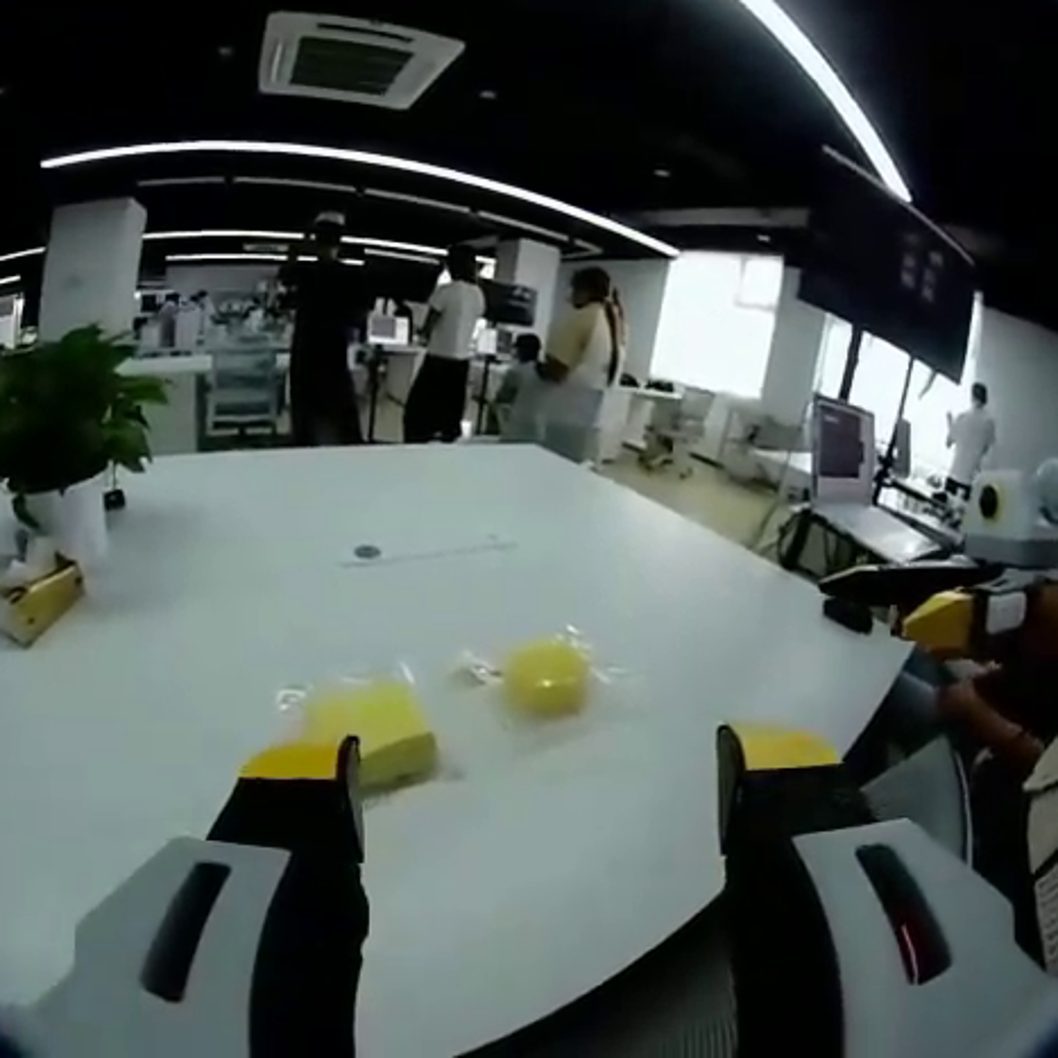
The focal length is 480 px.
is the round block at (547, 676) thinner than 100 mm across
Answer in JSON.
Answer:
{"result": true}
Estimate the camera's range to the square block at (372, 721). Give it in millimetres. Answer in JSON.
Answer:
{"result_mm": 331}
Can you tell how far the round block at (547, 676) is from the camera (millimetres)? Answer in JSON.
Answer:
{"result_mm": 432}
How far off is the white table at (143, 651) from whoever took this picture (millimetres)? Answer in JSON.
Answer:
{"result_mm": 364}
